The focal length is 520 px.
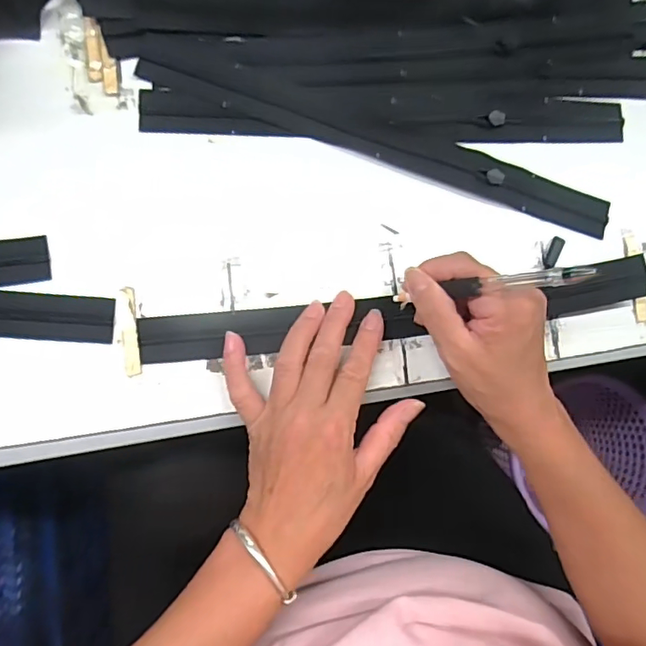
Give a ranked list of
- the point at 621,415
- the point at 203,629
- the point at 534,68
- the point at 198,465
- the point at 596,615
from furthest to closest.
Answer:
the point at 621,415 > the point at 198,465 > the point at 534,68 > the point at 596,615 > the point at 203,629

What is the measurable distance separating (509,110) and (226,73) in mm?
206

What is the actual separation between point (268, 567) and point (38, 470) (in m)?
0.54

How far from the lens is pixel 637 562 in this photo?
12.57 inches

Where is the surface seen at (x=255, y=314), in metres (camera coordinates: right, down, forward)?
(-0.047, -0.006, 0.362)

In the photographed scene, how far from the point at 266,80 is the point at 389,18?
3.86 inches

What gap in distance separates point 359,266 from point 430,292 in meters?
0.07

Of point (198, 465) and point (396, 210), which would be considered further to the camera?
point (198, 465)

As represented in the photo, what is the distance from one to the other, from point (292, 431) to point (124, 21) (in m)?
0.30

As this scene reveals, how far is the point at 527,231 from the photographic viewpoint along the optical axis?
0.38 m

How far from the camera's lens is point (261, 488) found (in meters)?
0.33

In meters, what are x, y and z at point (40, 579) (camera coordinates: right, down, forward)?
(-0.390, 0.353, 0.717)

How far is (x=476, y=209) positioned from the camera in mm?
374

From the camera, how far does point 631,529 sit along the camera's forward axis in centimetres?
32.1

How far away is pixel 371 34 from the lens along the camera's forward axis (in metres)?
0.37

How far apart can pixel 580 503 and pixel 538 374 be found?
8.5cm

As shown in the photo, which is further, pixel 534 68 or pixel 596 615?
pixel 534 68

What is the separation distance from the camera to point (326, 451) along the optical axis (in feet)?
1.02

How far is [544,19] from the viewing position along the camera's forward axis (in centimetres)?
37.4

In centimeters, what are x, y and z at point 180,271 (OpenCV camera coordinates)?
(-9.7, -3.5, 35.5)

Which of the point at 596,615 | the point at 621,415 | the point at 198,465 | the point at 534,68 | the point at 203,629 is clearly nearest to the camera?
the point at 203,629

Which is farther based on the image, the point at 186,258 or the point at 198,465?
the point at 198,465

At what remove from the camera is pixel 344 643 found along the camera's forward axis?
29.7cm
